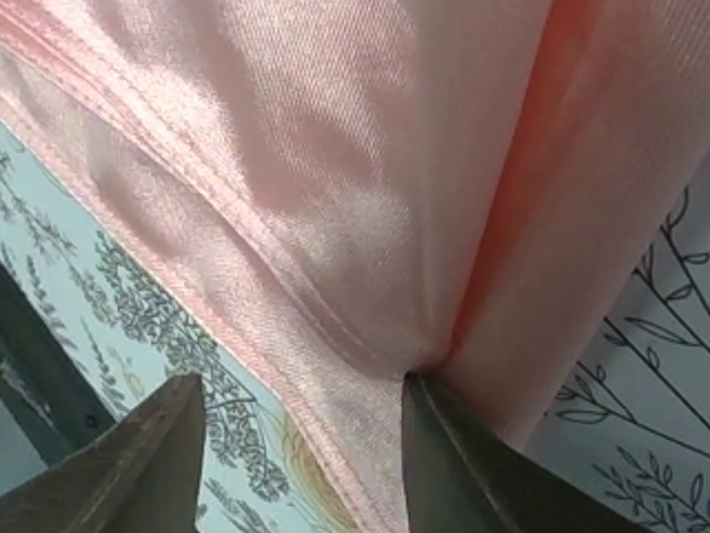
> How far back is the point at (x=595, y=489) relative to the point at (x=509, y=509), as seen by the camera?
A: 0.023 meters B: 0.045 meters
B
> Can you tell how far the point at (x=65, y=249) is from the camera?
A: 0.529 meters B: 0.246 meters
B
> In this picture, how far from the camera is the point at (x=400, y=360)?
A: 0.147 meters B: 0.305 meters C: 1.325 meters D: 0.636 meters
A
